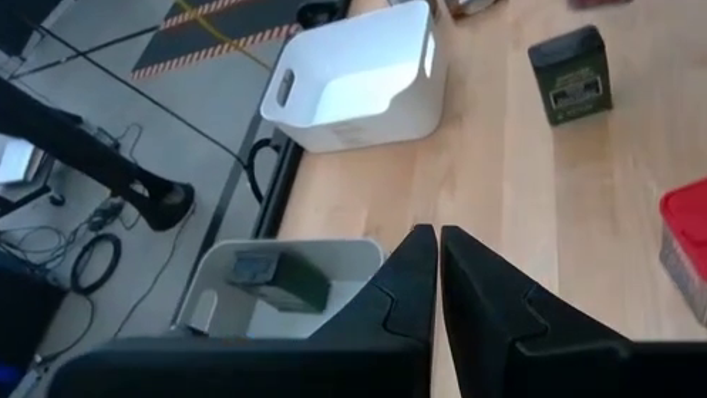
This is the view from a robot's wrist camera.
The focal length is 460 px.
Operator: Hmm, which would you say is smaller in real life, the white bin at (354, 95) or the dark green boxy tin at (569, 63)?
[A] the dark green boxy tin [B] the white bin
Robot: [A]
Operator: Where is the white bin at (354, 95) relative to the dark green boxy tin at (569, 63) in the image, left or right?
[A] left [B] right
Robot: [A]
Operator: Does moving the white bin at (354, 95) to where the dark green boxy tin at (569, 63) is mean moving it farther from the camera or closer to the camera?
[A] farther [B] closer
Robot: [B]
